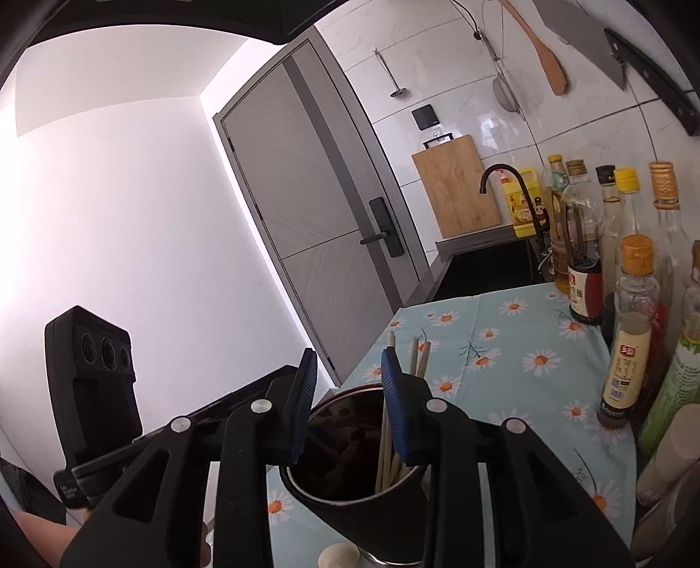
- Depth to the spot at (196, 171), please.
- about 130.6cm
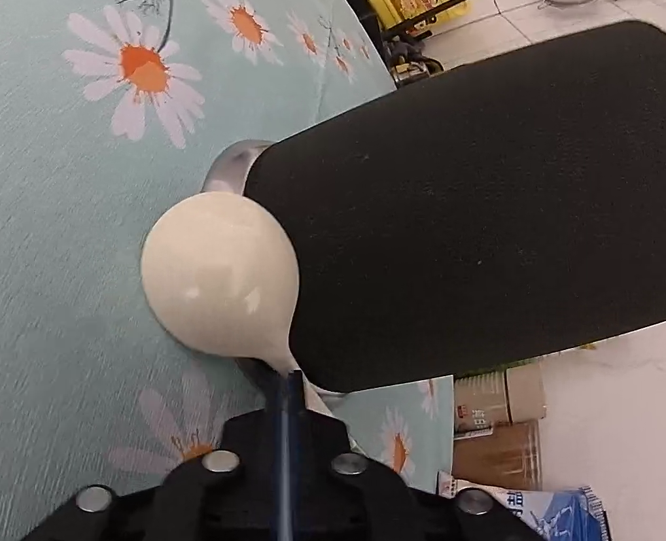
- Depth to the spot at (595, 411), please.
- about 32.1cm
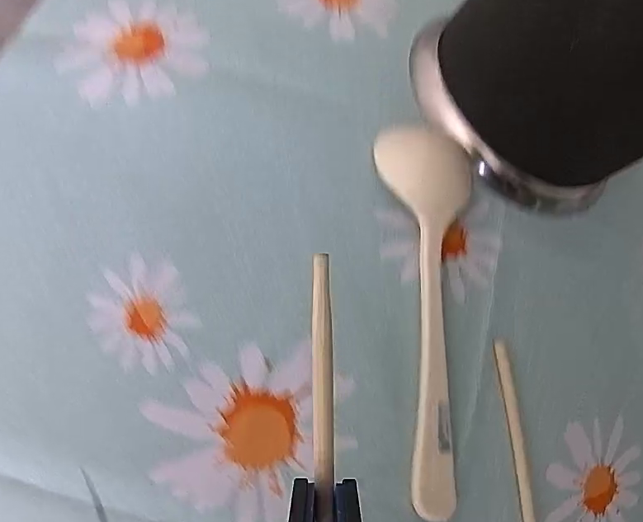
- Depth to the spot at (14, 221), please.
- about 15.5cm
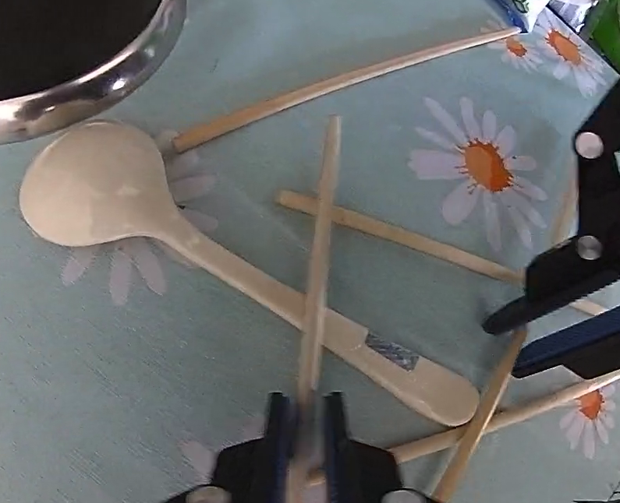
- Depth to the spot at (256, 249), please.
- about 13.9cm
